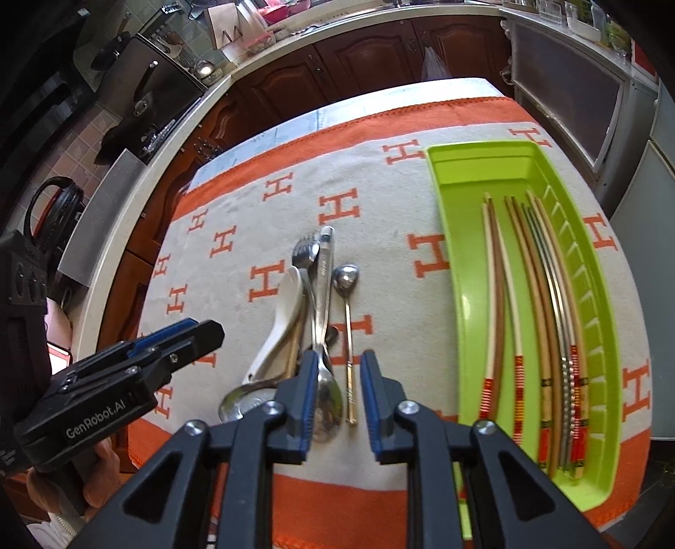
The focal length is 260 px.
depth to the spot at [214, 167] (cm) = 47.7
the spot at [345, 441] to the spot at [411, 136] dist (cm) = 34.2
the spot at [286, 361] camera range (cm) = 22.1
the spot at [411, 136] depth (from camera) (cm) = 27.9
